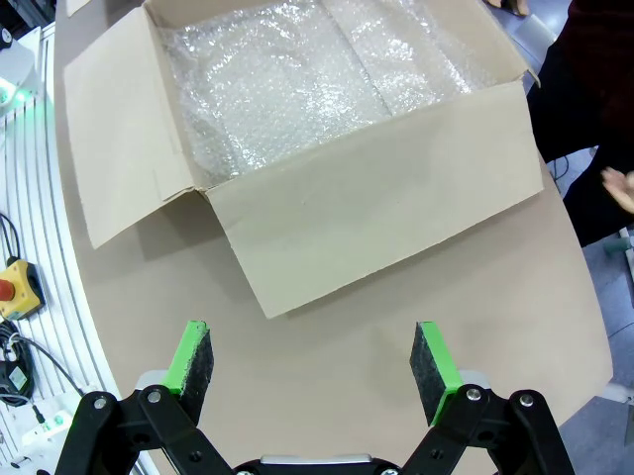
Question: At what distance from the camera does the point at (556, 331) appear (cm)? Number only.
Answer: 37.5

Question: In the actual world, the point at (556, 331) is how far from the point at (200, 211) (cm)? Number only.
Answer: 45.7

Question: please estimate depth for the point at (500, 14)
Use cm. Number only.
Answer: 150.5

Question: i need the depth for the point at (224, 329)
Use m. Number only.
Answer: 0.359

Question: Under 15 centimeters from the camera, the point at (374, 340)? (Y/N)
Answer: N

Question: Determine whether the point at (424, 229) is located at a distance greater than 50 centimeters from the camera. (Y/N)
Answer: N

